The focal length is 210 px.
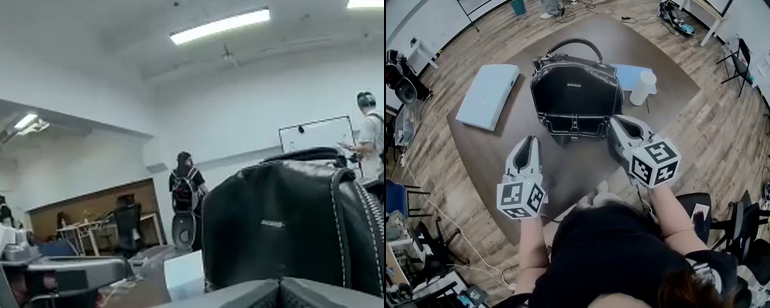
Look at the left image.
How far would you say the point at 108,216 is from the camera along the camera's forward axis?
4269mm

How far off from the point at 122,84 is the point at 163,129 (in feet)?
3.724

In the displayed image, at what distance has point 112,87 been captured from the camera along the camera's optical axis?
3.490 m

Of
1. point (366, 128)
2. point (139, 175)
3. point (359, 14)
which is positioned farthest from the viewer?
point (139, 175)

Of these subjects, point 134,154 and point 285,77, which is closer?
point 285,77

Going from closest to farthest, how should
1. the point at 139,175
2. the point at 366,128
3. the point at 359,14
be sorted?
the point at 366,128, the point at 359,14, the point at 139,175

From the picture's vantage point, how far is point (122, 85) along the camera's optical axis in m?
3.688

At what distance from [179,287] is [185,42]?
3.638 meters

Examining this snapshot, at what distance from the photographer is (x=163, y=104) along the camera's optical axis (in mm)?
4437

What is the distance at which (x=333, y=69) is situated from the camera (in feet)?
10.031

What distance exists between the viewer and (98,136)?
16.464 ft

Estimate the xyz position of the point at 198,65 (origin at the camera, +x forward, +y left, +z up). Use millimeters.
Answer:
(3792, -43, 1566)

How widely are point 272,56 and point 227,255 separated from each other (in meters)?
4.052

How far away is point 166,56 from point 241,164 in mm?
2284

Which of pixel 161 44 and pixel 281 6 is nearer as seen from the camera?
pixel 281 6

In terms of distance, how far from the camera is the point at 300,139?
3.117 meters

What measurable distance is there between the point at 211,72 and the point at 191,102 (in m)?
0.688

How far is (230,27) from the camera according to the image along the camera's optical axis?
241.0 cm

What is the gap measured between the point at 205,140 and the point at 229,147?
475mm

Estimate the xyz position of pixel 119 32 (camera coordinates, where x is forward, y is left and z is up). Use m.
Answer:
(3.204, 1.182, 1.775)

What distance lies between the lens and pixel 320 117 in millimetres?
3092

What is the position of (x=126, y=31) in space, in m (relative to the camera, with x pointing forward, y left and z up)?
(3.187, 1.073, 1.790)
